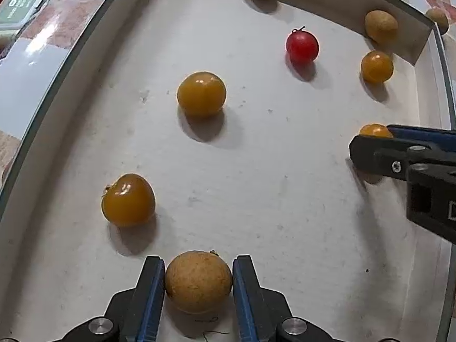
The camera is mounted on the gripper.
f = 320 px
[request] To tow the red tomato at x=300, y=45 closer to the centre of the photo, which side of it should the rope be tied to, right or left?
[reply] Left.
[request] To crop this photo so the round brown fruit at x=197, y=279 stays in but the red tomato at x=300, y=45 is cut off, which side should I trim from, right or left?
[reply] Right.
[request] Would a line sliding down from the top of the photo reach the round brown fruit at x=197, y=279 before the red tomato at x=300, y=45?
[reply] No.
